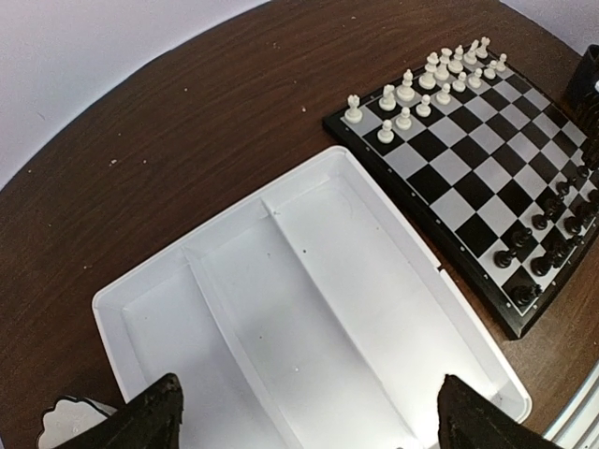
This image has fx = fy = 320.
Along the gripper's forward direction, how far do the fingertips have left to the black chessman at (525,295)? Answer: 11.6 centimeters
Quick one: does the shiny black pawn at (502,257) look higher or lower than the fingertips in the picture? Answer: higher
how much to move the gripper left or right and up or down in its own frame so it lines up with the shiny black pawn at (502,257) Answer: right: 16.1 centimeters, then down: 2.7 centimeters
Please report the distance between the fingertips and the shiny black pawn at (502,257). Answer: 21.6 centimeters
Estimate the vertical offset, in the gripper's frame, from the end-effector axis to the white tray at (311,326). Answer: down: 8.4 centimeters
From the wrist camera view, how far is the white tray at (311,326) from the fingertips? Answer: 15.6 centimeters
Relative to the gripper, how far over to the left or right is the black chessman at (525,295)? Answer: right: 17.9 centimeters
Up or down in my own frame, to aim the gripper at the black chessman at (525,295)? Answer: down
